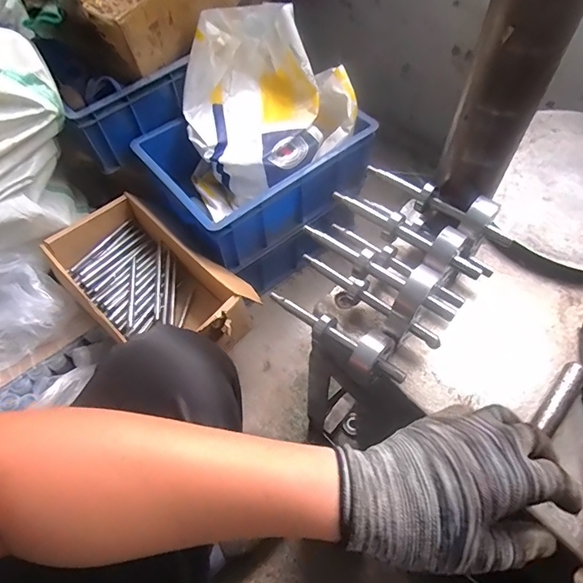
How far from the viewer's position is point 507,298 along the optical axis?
0.51 metres

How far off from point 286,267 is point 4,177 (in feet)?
1.78

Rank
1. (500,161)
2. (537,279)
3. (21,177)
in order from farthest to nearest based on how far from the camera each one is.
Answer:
(21,177), (537,279), (500,161)

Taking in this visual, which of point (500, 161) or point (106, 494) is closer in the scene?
point (106, 494)

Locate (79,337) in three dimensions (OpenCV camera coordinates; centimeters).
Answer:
(-39.6, 8.7, 85.7)

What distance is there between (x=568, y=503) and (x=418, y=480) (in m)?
0.10

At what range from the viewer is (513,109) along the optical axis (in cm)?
39.0

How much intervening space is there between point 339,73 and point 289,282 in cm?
43.8

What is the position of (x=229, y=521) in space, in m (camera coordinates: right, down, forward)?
(-0.042, 0.156, 0.312)

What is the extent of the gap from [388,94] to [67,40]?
2.565 feet

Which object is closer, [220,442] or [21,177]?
[220,442]

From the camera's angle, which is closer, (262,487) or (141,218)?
(262,487)

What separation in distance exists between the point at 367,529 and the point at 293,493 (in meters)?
0.05

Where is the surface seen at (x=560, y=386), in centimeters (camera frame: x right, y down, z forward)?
(25.1, 8.8, 42.8)

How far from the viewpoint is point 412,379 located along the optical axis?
45.6cm

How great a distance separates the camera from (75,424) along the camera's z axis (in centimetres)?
32.2

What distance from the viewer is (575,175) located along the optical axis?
1.843 feet

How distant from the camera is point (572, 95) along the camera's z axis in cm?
85.4

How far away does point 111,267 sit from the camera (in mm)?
901

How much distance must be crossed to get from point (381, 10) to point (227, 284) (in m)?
0.81

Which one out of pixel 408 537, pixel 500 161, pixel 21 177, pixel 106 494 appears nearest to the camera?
pixel 408 537

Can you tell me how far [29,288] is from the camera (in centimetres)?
81.4

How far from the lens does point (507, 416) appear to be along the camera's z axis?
33.4cm
